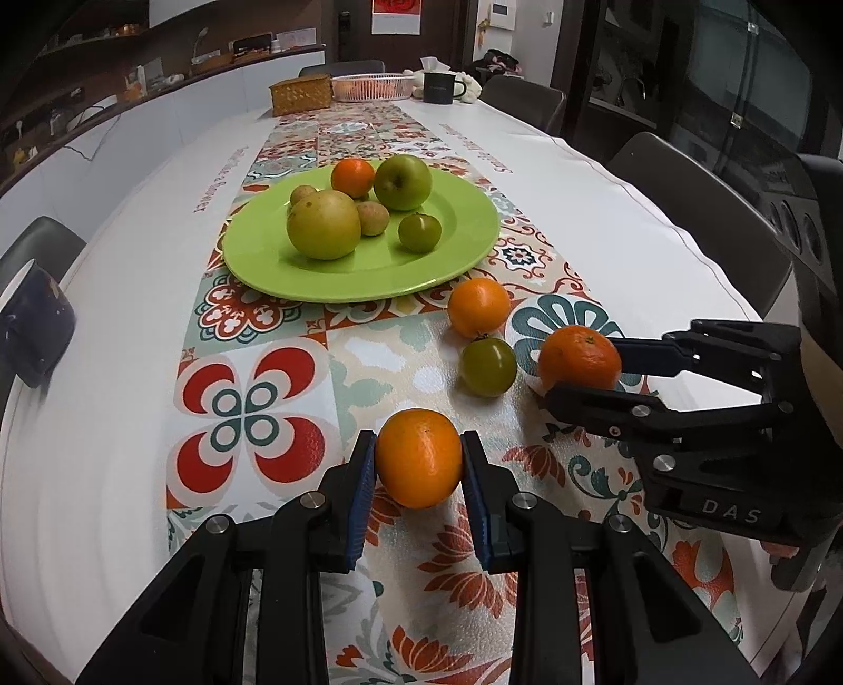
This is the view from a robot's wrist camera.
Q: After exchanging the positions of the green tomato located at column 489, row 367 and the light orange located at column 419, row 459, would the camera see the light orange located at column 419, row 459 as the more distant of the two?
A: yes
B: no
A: A
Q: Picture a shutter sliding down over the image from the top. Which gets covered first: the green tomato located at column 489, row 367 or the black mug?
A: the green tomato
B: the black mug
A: B
